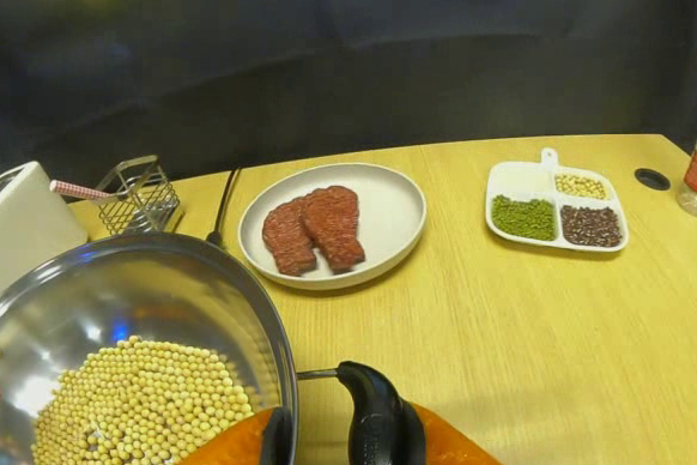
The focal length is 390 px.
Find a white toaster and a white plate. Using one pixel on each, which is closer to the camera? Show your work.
White toaster: pixel (12, 229), depth ≈ 32.2 cm
White plate: pixel (389, 195), depth ≈ 44.8 cm
Comparison: 32.2 < 44.8
Closer: white toaster
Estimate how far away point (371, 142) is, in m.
0.573
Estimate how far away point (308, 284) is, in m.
0.358
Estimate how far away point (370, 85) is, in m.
0.509
